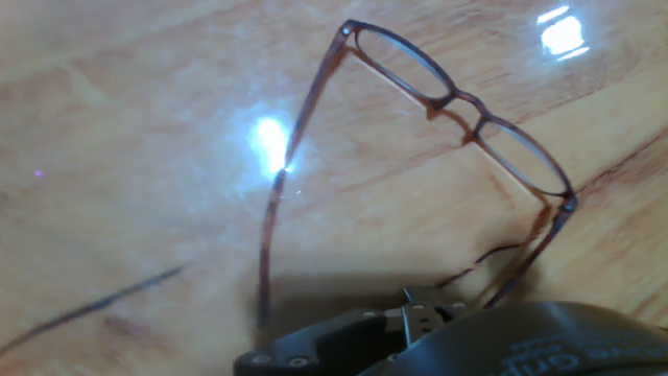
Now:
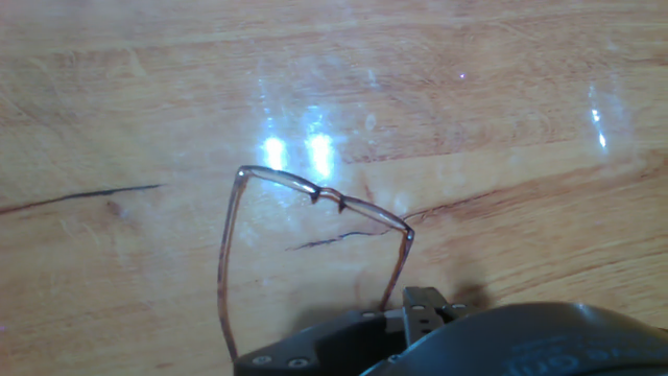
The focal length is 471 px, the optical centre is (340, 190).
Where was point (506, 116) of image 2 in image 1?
[650, 19]
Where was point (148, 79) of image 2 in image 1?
[113, 105]
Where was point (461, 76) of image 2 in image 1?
out of view
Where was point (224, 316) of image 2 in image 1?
out of view
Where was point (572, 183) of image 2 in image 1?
out of view
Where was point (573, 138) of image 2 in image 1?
out of view
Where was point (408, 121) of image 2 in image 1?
[522, 62]
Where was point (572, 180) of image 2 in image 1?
out of view
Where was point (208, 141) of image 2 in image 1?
[237, 176]
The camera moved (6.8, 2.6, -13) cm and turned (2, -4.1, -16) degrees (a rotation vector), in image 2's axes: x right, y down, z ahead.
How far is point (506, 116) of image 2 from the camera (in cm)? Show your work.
In image 1: (650, 19)
Lens distortion: small
Corrected for the turn = (650, 19) rotated by (-2, 4.1, 16) degrees = (733, 129)
Disparity in x = 733 - 506 = 227 px
Pixels from centre = 733 - 340 = 393 px
Depth = (focal length · move right - pixels from centre · move ahead) / disparity = (471 · 6.8 - 393 · (-13)) / 227 = (3202.8 - (-5109)) / 227 = 8311.8 / 227 = 36.6 cm
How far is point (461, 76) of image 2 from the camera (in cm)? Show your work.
In image 1: out of view, so can't triangulate
Estimated depth ≈ 36.6 cm
